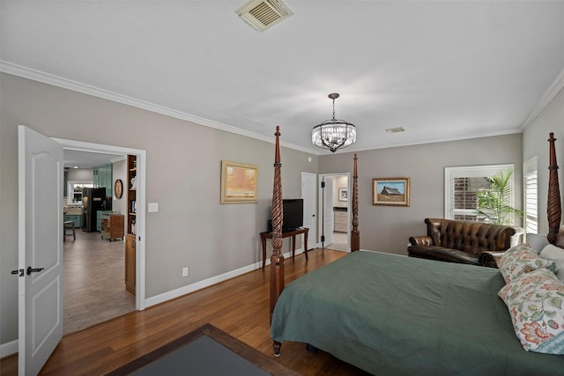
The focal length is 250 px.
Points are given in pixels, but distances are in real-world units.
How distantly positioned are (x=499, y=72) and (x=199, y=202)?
3.75 metres

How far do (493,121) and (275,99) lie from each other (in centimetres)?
338

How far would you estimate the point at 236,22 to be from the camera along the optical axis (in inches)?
64.6

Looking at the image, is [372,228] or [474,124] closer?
[474,124]

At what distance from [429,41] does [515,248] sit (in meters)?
2.03

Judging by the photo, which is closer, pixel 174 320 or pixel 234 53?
pixel 234 53

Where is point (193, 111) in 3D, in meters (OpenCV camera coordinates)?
(-1.20, -1.04, 3.37)

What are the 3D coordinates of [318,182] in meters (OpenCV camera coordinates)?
(0.96, -0.14, 6.51)

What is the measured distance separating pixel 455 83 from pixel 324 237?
4681 mm

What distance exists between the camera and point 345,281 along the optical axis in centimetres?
229

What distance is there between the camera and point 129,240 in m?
3.57

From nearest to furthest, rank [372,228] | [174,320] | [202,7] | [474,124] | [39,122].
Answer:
[202,7] < [39,122] < [174,320] < [474,124] < [372,228]

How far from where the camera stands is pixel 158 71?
229cm

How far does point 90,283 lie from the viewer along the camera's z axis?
395cm

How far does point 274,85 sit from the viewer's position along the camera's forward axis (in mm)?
2584

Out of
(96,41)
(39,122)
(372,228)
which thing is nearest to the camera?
(96,41)

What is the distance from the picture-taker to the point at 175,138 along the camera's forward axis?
11.2 feet

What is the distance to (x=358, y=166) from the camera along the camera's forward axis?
5.88 metres

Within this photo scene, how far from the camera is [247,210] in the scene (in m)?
4.51

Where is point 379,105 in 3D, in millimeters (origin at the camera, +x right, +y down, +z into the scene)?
(1214, -1033, 3102)

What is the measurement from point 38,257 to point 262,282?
2.78 meters

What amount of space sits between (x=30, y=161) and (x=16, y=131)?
2.02ft

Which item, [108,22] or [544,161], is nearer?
[108,22]
